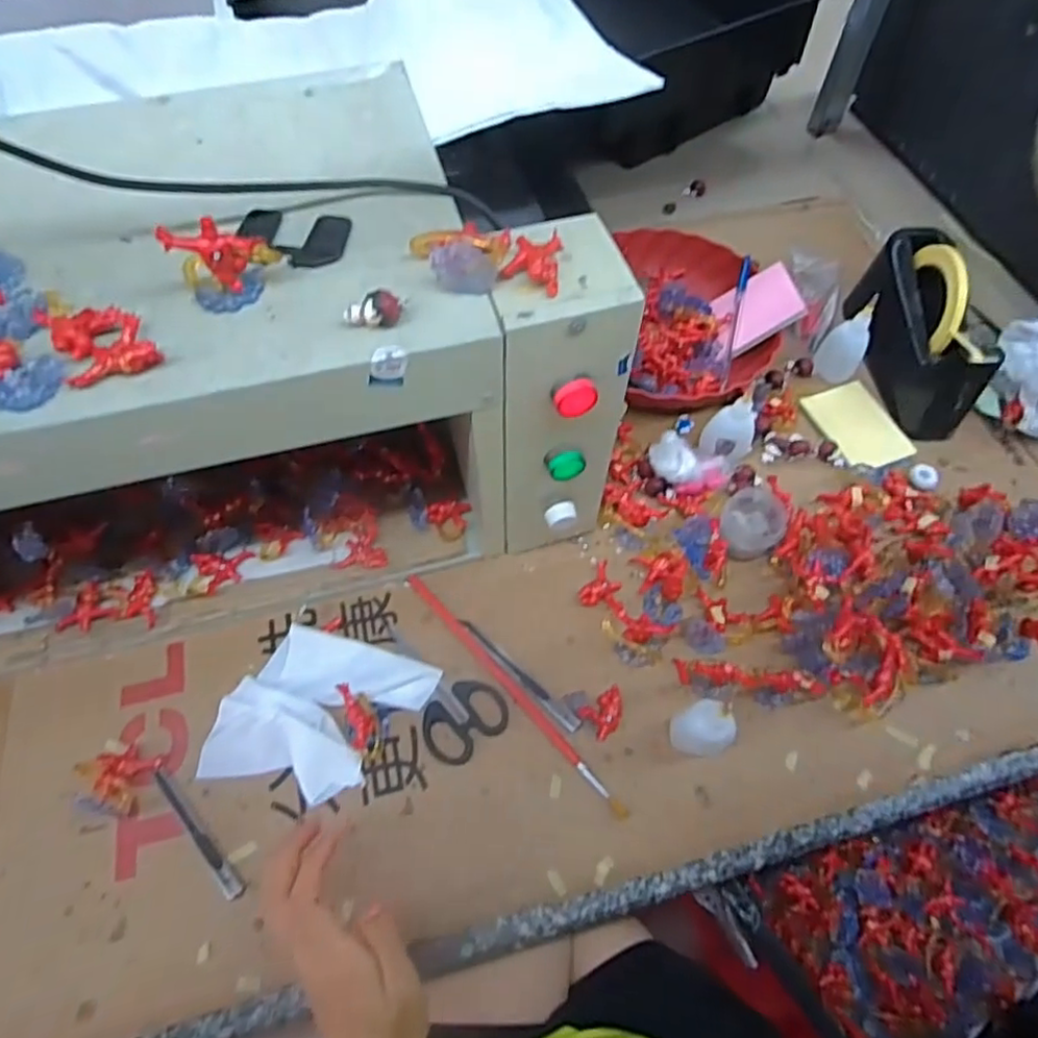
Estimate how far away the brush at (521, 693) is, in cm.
54.8
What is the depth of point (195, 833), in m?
0.493
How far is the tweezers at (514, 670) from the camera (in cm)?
55.4
